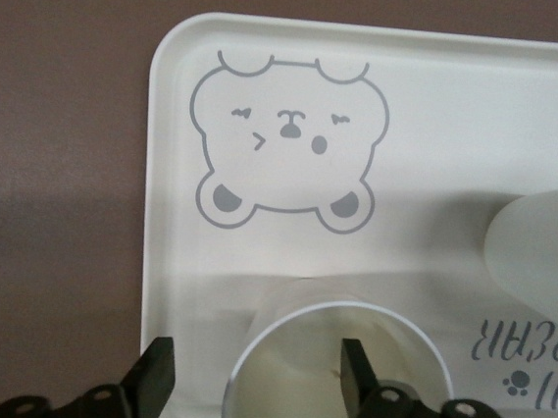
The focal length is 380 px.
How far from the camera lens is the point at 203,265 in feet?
0.647

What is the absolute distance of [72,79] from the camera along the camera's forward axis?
0.194 meters

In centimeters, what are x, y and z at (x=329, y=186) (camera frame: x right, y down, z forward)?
(2.7, -1.1, 20.0)

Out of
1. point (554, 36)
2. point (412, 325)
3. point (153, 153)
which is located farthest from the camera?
point (554, 36)

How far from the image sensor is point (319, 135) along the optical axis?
0.653ft

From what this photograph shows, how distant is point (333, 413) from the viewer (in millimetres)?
167

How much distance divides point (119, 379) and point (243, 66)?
0.176 meters

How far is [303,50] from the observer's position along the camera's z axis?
197 mm

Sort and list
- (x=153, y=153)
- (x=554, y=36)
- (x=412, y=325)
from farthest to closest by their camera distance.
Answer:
1. (x=554, y=36)
2. (x=153, y=153)
3. (x=412, y=325)

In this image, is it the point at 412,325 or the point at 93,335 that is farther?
the point at 93,335

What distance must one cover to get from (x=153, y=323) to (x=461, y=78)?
206 millimetres

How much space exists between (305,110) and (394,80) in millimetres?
50

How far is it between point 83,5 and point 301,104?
0.394 ft

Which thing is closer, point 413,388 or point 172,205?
point 413,388

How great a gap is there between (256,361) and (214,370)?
35 mm

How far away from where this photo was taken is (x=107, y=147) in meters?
0.196

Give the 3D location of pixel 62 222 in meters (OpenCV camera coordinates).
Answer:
(-0.112, 0.007, 0.195)

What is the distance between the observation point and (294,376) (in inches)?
7.58

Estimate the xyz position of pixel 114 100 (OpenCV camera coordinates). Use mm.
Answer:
(-84, -55, 196)

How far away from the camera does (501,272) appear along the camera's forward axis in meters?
0.190

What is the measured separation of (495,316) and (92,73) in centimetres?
25.2

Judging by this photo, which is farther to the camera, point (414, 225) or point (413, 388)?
point (414, 225)

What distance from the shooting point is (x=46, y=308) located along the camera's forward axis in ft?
0.642
